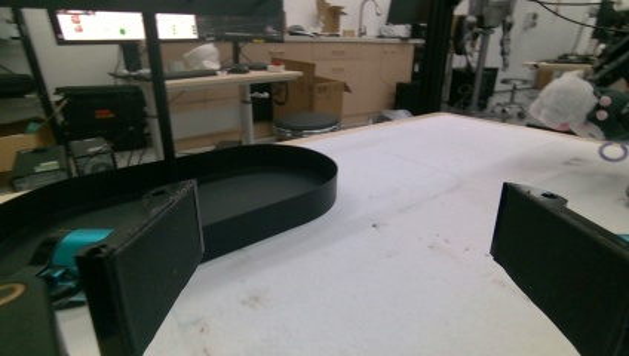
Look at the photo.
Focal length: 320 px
Operator: Looking at this photo, what's the depth of the spot at pixel (180, 20)?
Robot: 1.55 metres.
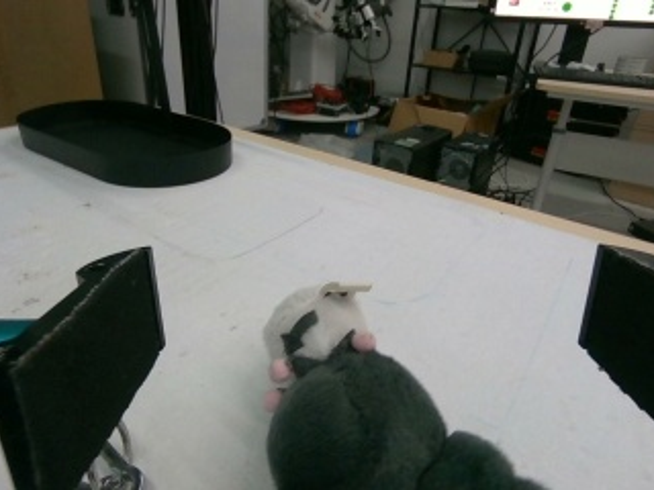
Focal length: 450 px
Operator: Looking at this photo, what's the depth of the spot at pixel (454, 103)?
Robot: 2.69 metres.
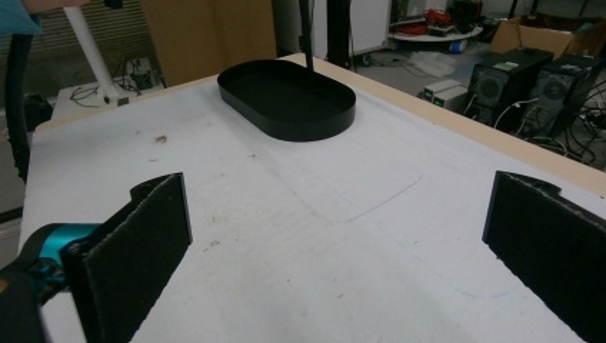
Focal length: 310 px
Operator: Looking at this photo, what's the depth of the spot at pixel (37, 87)?
Robot: 2.50 metres.
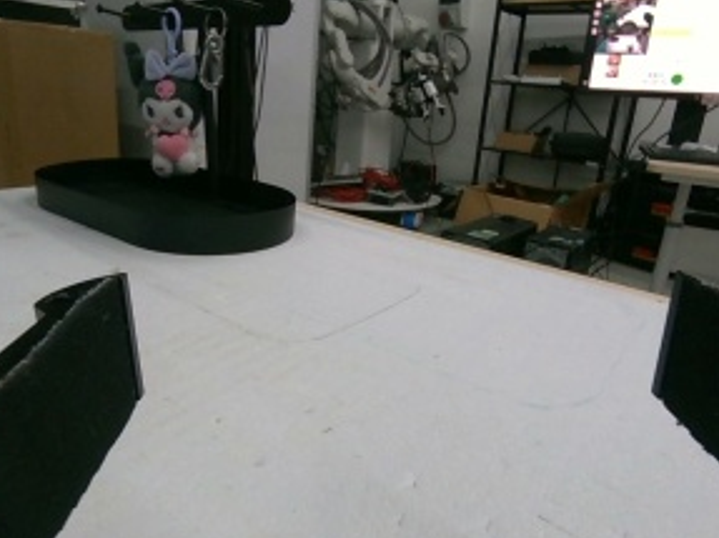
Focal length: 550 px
Operator: Looking at this photo, what's the depth of the spot at pixel (552, 146)?
Robot: 2.88 metres.
